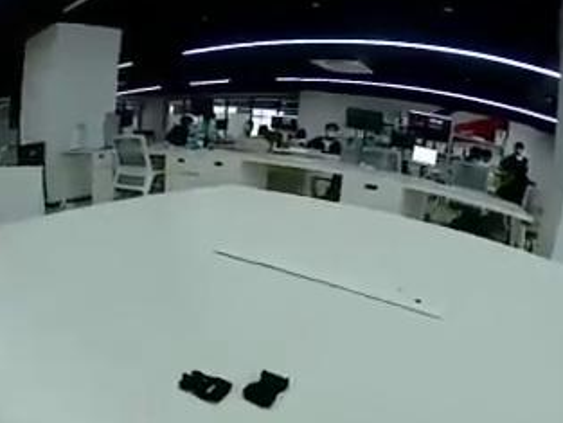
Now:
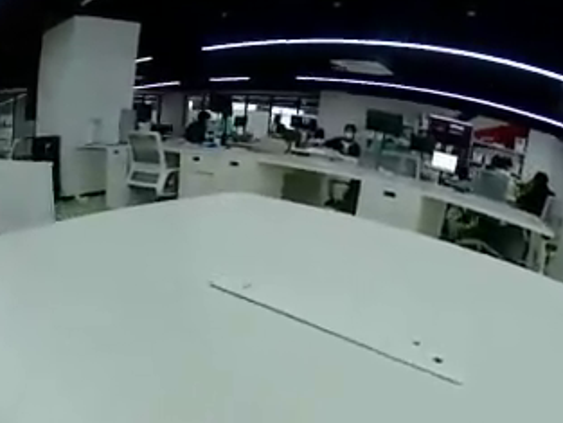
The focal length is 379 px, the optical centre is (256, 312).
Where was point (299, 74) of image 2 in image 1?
[279, 75]
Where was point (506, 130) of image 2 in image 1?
[485, 123]
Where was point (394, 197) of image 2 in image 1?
[376, 189]
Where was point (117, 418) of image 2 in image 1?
[148, 343]
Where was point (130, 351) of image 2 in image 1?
[151, 299]
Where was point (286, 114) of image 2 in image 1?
[267, 115]
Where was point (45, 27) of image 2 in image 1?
[28, 35]
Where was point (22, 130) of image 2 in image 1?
[6, 138]
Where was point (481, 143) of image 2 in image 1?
[461, 137]
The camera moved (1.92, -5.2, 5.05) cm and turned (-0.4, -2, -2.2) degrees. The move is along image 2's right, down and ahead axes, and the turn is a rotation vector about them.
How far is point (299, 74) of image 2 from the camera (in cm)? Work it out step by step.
Match in image 1: (279, 75)
Lens distortion: too large to triangulate
Depth ≈ 484.3 cm
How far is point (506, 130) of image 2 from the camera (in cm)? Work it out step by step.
Match in image 1: (485, 123)
Lens distortion: too large to triangulate
Depth ≈ 408.9 cm
